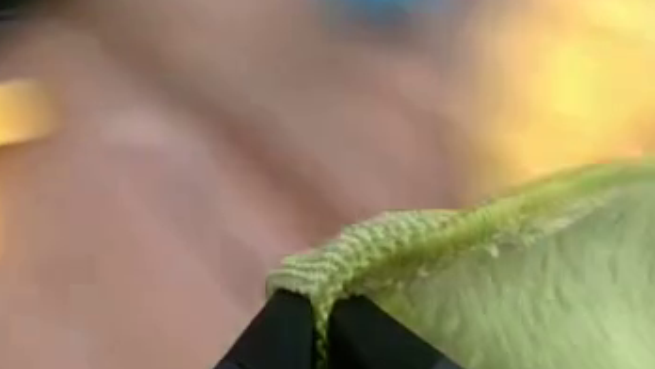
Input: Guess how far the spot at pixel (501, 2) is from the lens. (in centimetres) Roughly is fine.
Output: 43 centimetres.
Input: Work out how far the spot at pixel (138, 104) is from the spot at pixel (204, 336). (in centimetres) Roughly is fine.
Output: 21 centimetres.
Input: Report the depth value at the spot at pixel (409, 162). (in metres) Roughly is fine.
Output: 0.40 metres.
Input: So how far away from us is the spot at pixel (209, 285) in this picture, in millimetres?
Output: 396 millimetres.
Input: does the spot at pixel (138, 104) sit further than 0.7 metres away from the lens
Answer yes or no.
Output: No.
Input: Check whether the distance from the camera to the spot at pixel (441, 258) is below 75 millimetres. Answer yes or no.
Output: No.
